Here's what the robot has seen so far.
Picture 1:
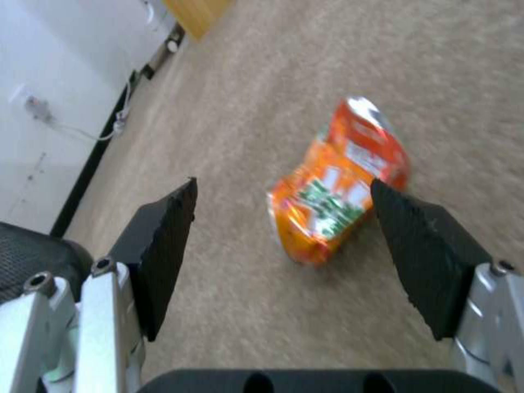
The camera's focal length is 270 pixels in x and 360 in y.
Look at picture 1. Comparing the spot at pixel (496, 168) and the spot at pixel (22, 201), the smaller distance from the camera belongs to the spot at pixel (496, 168).
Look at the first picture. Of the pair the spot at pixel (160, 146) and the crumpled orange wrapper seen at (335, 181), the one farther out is the spot at pixel (160, 146).
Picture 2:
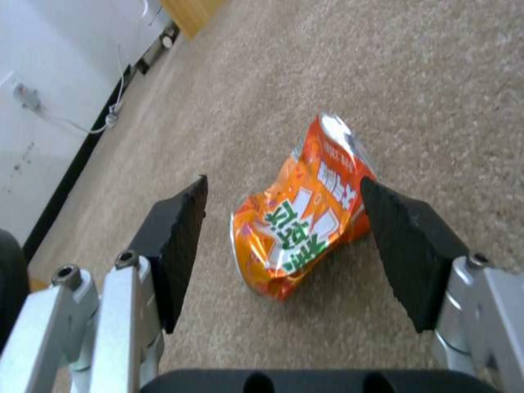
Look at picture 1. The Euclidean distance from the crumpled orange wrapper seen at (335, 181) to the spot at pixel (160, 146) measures 58.1cm.
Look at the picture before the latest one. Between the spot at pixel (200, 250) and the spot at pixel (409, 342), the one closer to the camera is the spot at pixel (409, 342).
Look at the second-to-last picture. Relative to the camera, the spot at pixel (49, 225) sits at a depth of 120.2cm.
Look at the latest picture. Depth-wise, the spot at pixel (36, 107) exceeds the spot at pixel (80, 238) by 50.0cm.
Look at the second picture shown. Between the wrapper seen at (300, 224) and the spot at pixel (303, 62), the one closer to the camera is the wrapper seen at (300, 224).
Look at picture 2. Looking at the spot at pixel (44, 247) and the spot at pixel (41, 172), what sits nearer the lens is the spot at pixel (44, 247).
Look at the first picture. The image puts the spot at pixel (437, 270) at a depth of 8.8cm.
